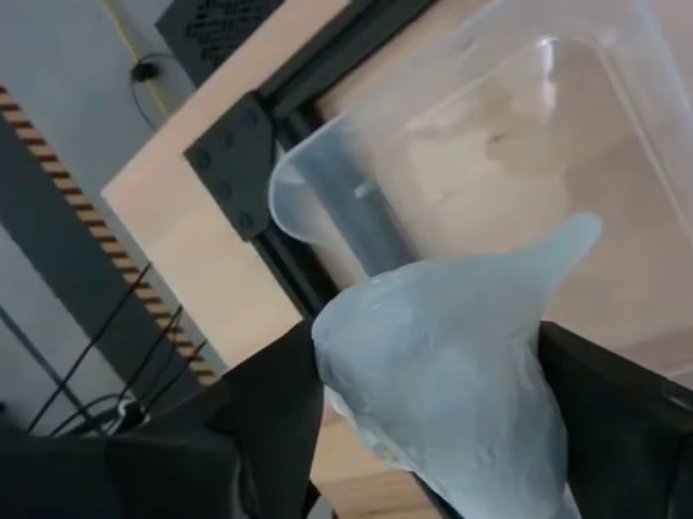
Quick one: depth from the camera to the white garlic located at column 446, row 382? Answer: approximately 8.4 centimetres
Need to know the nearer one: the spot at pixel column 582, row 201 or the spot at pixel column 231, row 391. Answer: the spot at pixel column 231, row 391
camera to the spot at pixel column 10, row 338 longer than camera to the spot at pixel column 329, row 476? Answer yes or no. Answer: yes
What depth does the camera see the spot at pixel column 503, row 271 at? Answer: approximately 9.7 centimetres
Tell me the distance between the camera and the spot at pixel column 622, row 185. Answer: approximately 19.9 centimetres
